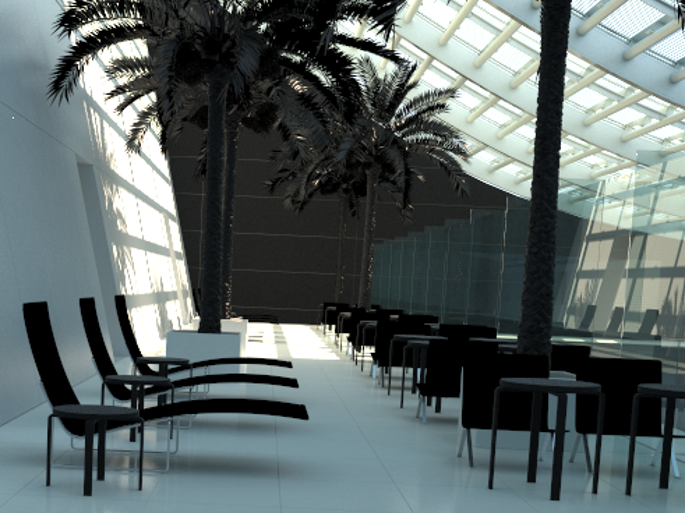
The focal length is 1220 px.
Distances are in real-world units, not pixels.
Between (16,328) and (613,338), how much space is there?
615cm

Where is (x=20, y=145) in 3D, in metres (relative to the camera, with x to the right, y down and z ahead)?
(-3.74, -1.28, 14.18)

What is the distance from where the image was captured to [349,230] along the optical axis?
41.8m

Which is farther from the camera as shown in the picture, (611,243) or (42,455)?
(611,243)

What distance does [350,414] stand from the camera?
13037 millimetres

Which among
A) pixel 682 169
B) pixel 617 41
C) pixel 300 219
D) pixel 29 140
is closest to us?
pixel 682 169

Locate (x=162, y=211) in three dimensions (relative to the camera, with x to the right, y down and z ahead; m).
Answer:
(-5.09, -1.25, 34.57)

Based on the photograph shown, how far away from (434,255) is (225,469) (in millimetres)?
16650

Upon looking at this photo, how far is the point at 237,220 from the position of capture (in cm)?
4155

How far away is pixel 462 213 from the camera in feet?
138

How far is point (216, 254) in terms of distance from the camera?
666 inches

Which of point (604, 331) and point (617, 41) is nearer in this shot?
point (604, 331)

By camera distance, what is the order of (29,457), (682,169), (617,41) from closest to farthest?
(29,457)
(682,169)
(617,41)

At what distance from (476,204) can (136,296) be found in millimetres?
20538

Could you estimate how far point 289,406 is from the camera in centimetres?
914

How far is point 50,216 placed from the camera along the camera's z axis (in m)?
15.4

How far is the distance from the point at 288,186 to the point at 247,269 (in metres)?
3.11

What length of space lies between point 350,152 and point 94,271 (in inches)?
497

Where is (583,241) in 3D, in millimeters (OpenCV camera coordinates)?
(2637, -129, 13772)

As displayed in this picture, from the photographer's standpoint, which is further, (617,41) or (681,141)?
(681,141)

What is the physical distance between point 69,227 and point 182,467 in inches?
339

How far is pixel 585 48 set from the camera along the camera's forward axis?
2329 cm

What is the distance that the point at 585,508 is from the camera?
7.95 m
